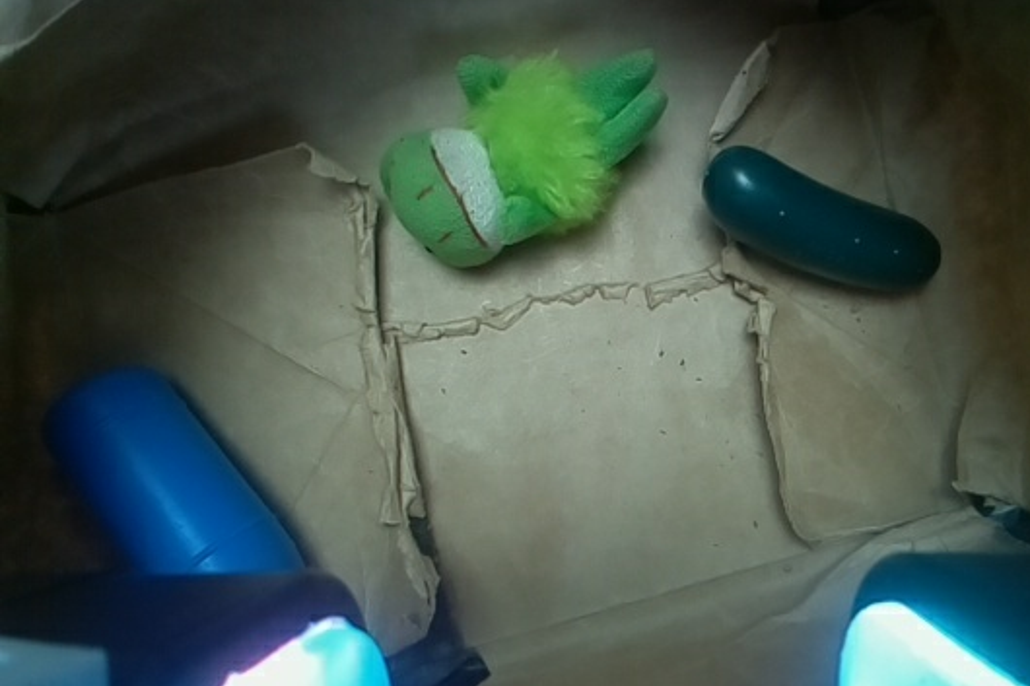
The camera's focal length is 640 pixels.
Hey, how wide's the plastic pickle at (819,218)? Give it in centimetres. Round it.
2 cm
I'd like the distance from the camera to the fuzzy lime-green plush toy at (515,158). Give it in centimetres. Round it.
16 cm
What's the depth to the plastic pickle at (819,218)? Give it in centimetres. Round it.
16 cm
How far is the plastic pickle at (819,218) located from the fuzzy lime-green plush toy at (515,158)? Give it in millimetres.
79 mm
